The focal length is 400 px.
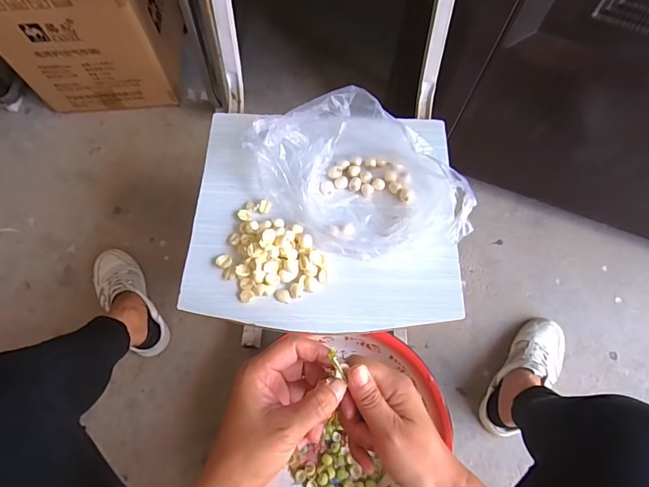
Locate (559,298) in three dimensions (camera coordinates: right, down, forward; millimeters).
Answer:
(482, 112, 821)

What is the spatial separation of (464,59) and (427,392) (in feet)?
1.839

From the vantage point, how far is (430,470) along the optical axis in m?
0.286

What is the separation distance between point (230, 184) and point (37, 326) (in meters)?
0.605

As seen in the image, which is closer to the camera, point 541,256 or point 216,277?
point 216,277

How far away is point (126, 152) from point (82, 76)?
18.2cm

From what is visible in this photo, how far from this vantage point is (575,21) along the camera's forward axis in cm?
51.3

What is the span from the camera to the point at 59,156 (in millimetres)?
954

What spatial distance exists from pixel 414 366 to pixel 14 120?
1.105 meters

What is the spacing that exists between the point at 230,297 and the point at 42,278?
618mm

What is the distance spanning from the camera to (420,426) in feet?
0.963

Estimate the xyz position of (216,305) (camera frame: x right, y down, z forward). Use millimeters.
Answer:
(-125, 71, 460)

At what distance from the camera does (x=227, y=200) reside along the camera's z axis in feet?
1.677

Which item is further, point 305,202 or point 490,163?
point 490,163

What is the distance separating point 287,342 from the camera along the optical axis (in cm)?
30.8

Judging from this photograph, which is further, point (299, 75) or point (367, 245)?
point (299, 75)

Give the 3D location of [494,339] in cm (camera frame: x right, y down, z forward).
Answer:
(33.3, 18.8, 78.5)

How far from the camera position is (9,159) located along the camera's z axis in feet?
3.124

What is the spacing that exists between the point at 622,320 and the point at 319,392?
783 mm

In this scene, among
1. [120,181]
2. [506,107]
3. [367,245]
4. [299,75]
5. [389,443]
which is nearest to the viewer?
[389,443]

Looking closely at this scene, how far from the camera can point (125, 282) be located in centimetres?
75.7

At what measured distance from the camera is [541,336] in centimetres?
74.3

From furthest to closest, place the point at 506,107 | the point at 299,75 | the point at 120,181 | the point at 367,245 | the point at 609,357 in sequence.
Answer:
1. the point at 299,75
2. the point at 120,181
3. the point at 609,357
4. the point at 506,107
5. the point at 367,245
